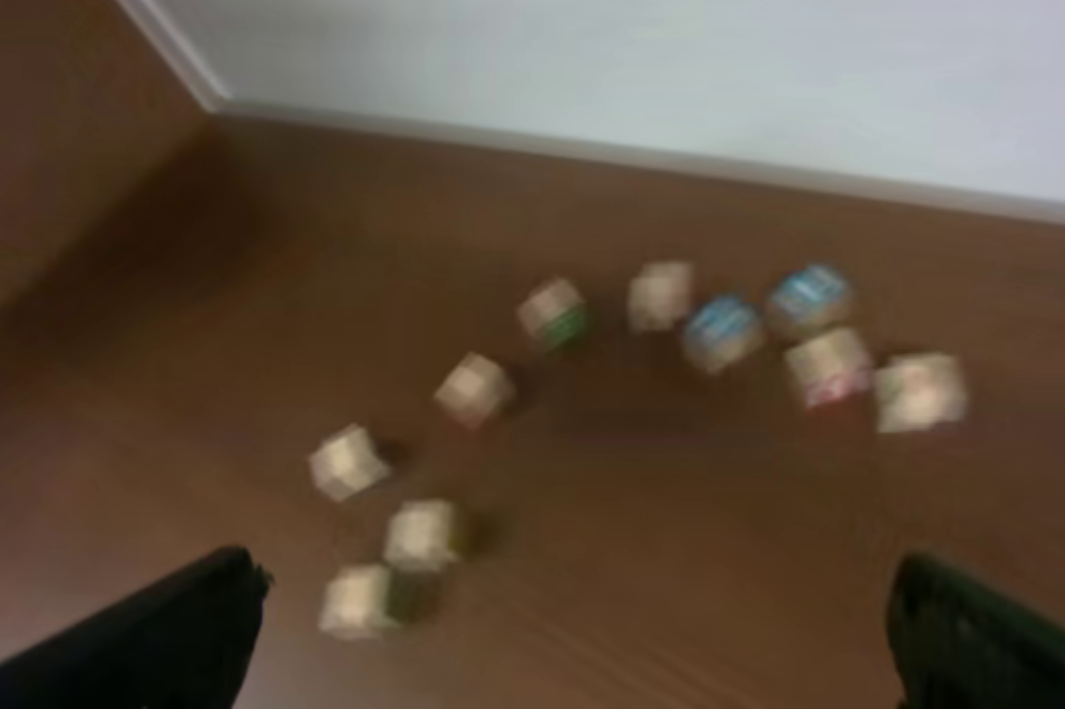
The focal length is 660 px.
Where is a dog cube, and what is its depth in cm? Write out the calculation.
Location: (828, 362)
Opposite edges: (796, 382), (867, 352)
Span in pixels = √((867 − 796)² + (382 − 352)²) = 77 px
True span ≈ 5.1 cm
Distance = focal length × true span / span in pixels = 660 × 5.1 / 77 = 43.7 cm
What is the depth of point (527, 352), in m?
0.520
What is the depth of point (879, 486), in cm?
38.4
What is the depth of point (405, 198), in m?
0.690
